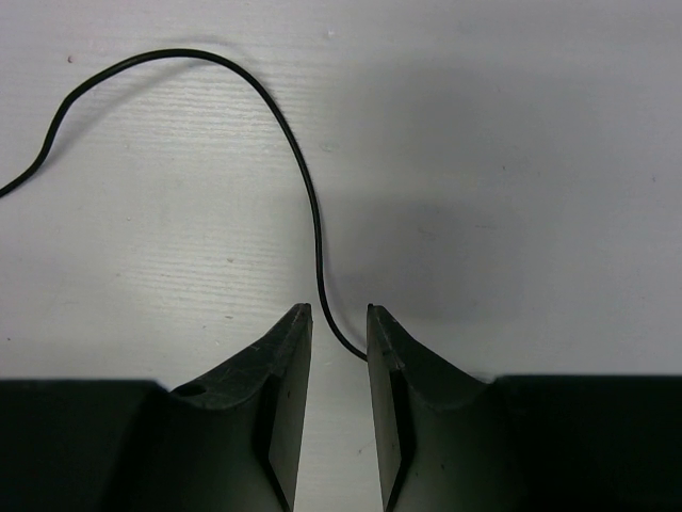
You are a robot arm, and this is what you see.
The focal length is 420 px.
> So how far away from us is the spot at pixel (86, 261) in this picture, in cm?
The spot at pixel (86, 261) sits about 17 cm away.
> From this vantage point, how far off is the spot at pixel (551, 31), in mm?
I'd say 146 mm.
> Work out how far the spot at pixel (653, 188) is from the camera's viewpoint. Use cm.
About 16 cm from the camera.
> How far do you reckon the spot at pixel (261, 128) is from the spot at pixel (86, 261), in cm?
Somewhere around 9 cm.
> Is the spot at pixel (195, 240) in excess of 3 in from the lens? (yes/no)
Yes.
